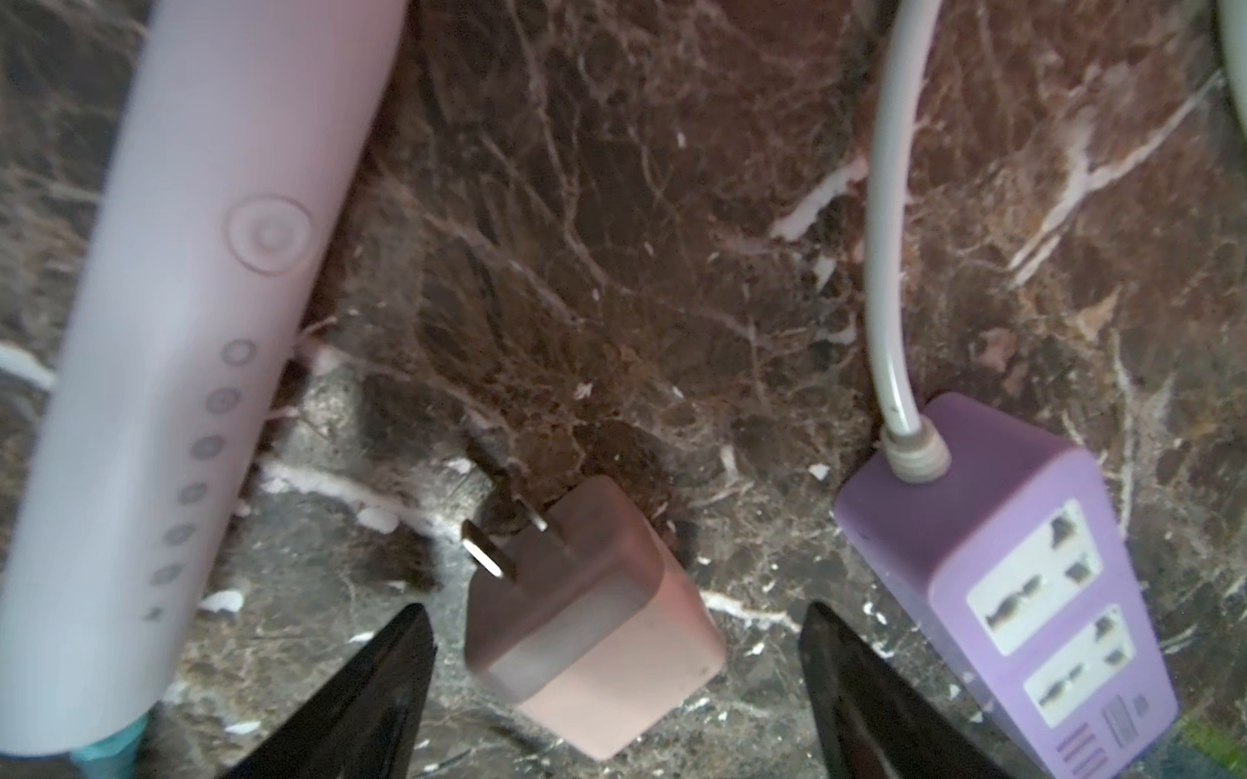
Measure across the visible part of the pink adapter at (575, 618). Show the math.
Physical size ≈ 5.0 cm
Endpoints: (515, 535), (652, 724)
Size in pixels = √((652 - 515)² + (724 - 535)²) = 233 px
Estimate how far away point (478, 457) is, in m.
0.097
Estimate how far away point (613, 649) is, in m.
0.086
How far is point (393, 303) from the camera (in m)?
0.083
